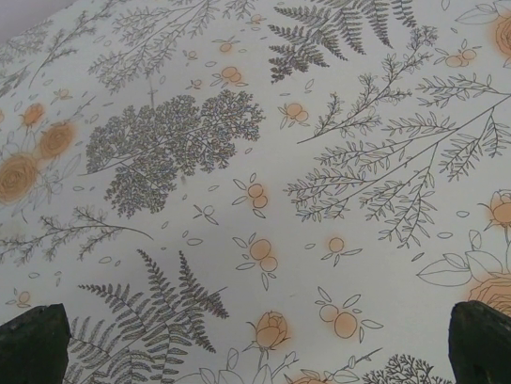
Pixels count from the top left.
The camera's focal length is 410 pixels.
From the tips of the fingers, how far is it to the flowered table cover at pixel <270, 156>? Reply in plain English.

The flowered table cover at pixel <270, 156> lies roughly 17.0 centimetres from the fingertips.

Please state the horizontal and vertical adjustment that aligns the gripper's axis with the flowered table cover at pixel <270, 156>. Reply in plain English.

To line the gripper up with the flowered table cover at pixel <270, 156> in its own frame, it should move 1.0 centimetres to the right and 2.4 centimetres down.

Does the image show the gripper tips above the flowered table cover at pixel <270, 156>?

No.

